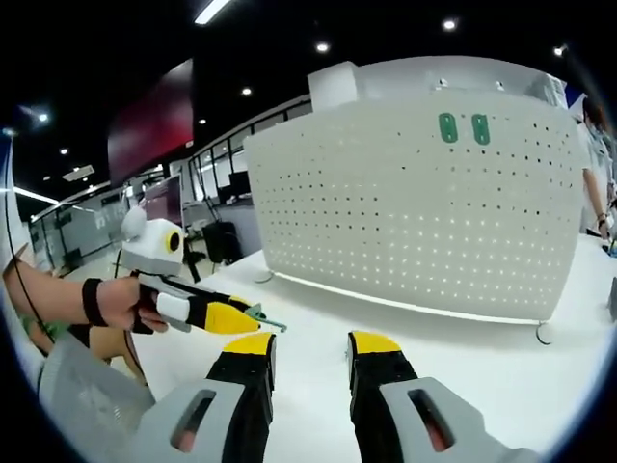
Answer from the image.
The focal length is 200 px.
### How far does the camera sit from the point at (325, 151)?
34.2 centimeters

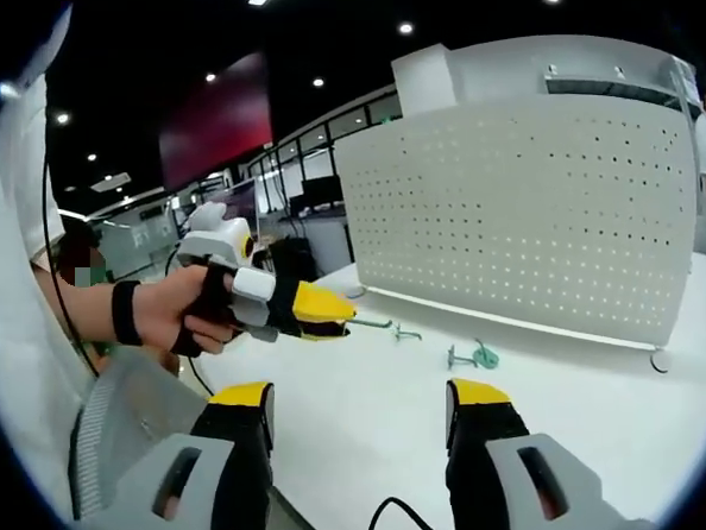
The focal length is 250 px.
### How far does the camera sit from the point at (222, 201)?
87.7 centimeters

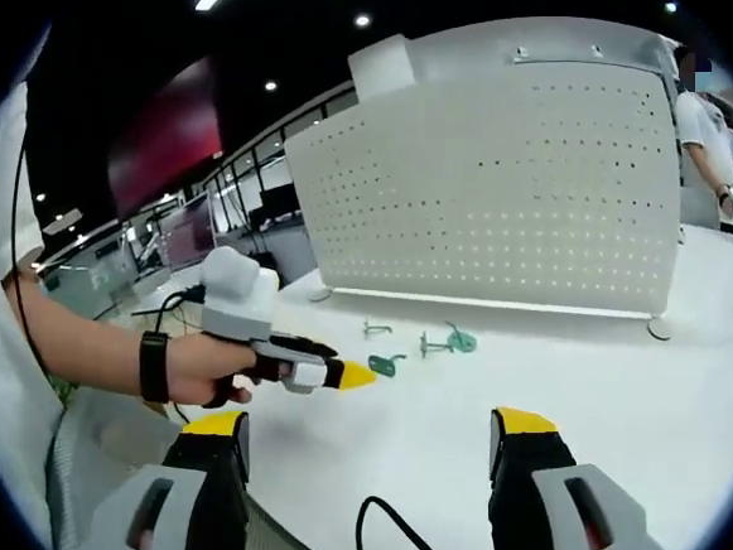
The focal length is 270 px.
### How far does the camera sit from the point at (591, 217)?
26.2 centimeters

